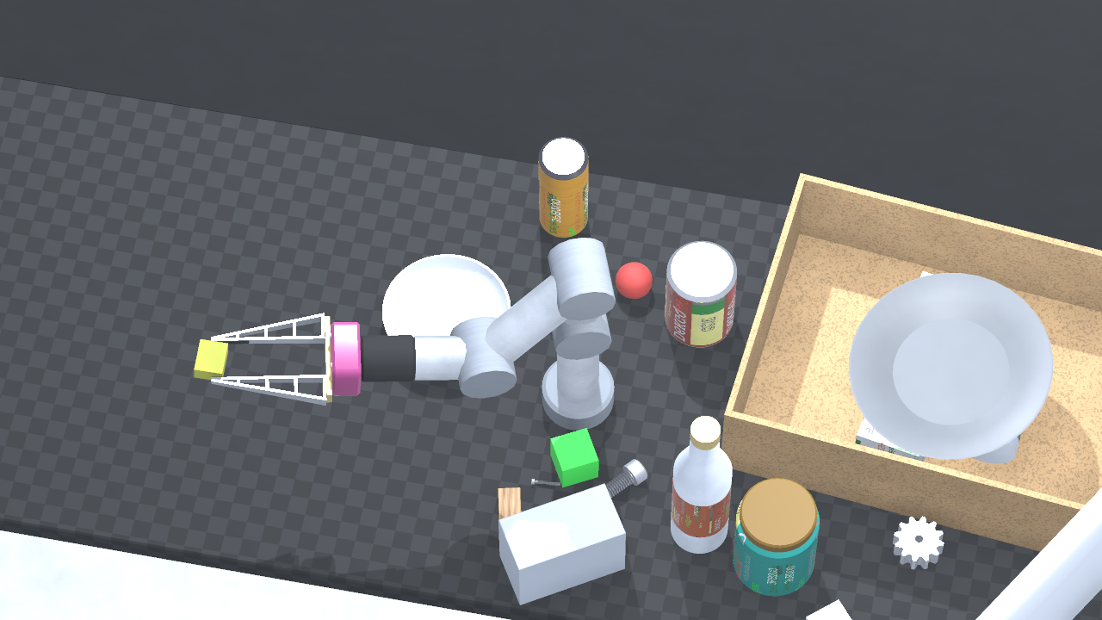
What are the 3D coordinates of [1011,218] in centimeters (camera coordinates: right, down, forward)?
(56.5, -11.3, 500.8)

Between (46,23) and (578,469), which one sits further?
(46,23)

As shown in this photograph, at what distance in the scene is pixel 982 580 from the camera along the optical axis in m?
4.238

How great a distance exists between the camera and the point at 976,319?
4.281 meters

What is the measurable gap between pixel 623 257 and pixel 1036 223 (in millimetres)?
783

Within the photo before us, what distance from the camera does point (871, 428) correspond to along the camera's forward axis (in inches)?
167.10

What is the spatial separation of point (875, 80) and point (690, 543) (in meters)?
0.789

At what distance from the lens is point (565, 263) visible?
4085 millimetres

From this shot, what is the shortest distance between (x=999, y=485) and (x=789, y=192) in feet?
3.180

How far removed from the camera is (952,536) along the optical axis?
4.262 meters

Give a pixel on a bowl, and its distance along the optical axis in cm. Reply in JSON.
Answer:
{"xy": [442, 295], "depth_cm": 439.5}

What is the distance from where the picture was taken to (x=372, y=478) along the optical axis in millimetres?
4297

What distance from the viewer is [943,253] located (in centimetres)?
437.6

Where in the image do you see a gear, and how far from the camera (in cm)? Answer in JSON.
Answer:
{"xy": [918, 542], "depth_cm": 423.6}

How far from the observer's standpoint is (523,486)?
4.292 m

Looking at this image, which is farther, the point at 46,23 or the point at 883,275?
the point at 46,23

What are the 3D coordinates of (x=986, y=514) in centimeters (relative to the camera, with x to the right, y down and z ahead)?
(45.0, 21.2, 421.6)

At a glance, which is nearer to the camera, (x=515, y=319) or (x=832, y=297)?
(x=515, y=319)

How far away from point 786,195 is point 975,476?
0.965 meters
